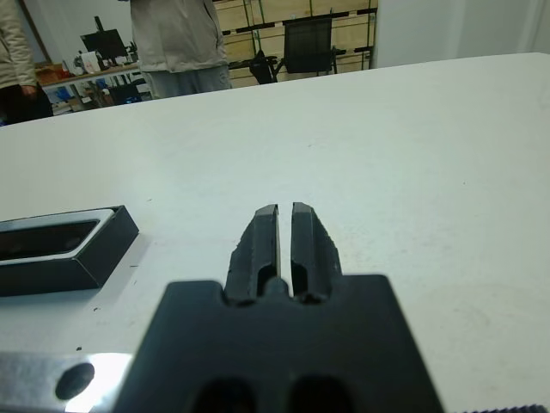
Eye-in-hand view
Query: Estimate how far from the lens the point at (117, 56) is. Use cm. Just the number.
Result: 286.1
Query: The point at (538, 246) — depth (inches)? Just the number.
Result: 4.7
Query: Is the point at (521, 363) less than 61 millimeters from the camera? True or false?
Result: false
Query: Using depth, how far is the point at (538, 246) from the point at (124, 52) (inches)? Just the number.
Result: 152.5
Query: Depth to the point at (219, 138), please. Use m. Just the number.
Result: 0.315
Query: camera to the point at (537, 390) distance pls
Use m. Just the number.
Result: 0.072
